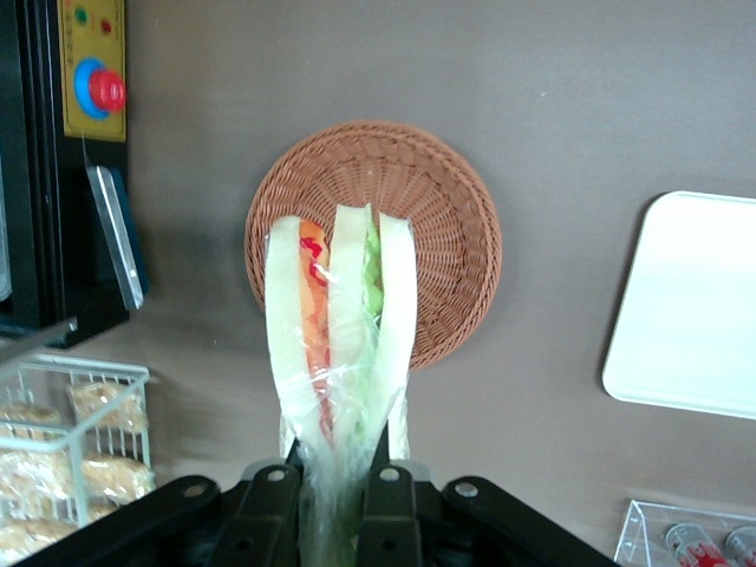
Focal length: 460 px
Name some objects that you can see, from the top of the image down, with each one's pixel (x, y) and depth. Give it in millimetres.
black toaster oven: [63, 70], 450 mm
brown wicker basket: [405, 171], 528 mm
clear plastic container: [5, 268], 483 mm
white tray: [684, 337], 558 mm
packaged bread: [86, 398], 635 mm
packaged bread: [18, 411], 620 mm
white wire basket: [52, 456], 559 mm
packaged bread: [25, 476], 575 mm
packaged bread: [119, 480], 641 mm
clear plastic container: [642, 542], 649 mm

